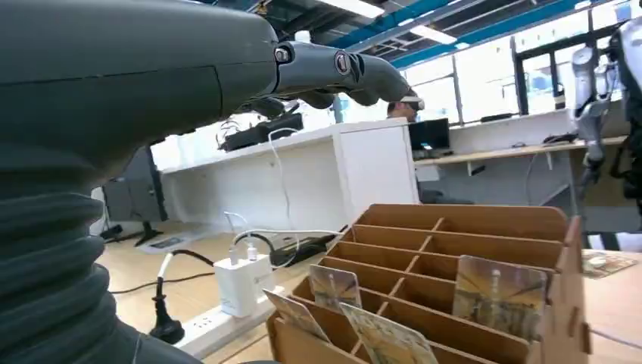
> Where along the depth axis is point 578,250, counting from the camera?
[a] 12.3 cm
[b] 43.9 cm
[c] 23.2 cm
c
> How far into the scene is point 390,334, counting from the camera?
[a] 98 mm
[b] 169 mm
b
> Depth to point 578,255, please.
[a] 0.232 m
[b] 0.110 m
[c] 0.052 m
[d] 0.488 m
a
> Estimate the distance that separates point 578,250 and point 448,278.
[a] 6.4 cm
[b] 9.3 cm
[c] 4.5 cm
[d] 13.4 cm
b
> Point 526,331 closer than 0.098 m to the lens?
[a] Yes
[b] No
b
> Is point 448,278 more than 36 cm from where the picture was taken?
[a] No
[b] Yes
a
